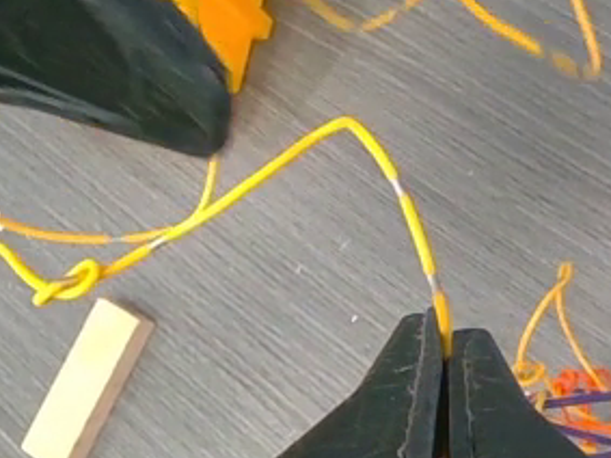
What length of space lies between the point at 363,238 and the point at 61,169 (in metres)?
0.165

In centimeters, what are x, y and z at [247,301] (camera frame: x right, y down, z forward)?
(-2.4, 3.2, 42.2)

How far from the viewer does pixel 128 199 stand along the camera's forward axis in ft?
1.514

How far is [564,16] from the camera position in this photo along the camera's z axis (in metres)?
0.389

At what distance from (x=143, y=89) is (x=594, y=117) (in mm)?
282

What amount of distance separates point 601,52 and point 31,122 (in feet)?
0.936

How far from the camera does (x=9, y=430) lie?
0.460 m

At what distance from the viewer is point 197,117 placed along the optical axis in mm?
130

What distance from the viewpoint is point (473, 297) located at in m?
0.379

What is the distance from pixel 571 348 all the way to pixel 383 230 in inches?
3.78

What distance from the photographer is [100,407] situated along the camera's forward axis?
1.417ft

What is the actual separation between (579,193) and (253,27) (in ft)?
0.553

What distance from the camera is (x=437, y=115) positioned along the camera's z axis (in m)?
0.403

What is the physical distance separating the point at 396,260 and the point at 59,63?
0.903ft

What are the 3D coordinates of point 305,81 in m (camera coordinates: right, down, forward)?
(0.002, -0.068, 0.435)

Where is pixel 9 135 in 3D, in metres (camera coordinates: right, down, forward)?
(-0.146, -0.047, 0.501)

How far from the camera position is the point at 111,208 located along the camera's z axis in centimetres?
46.4

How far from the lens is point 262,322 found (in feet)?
1.368
